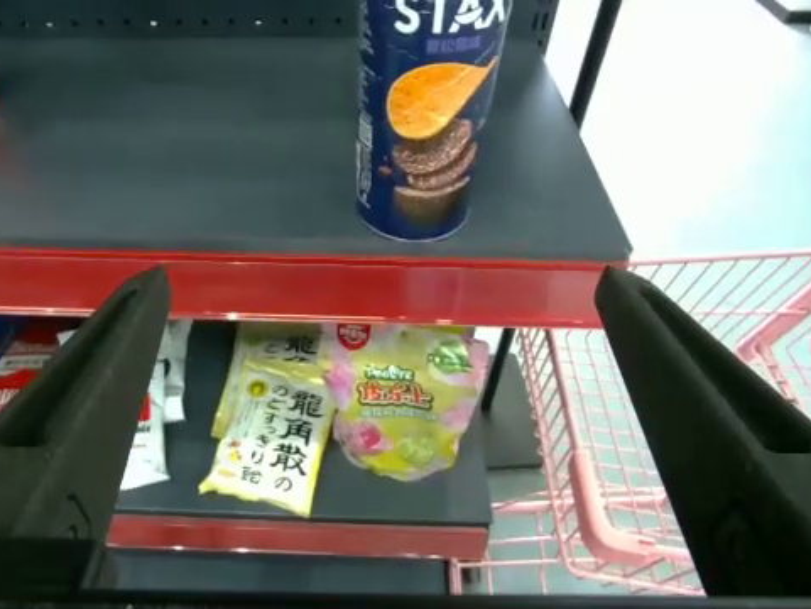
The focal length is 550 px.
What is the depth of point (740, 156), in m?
2.17
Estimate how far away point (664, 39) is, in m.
2.74
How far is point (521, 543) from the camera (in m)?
1.05
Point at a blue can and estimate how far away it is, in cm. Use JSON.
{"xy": [431, 39], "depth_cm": 22.6}
